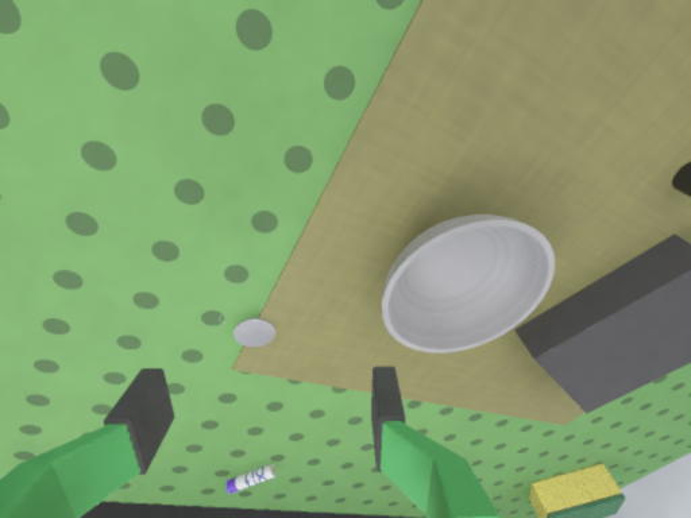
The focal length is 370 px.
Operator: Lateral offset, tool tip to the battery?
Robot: Left by 50 millimetres
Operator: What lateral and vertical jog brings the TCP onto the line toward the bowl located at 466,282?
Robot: Right by 98 millimetres / up by 5 millimetres
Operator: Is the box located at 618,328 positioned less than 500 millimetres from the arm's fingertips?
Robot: Yes
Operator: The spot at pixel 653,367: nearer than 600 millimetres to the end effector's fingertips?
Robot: Yes
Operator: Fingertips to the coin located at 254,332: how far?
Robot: Around 79 millimetres
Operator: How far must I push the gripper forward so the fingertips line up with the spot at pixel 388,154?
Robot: Around 58 millimetres
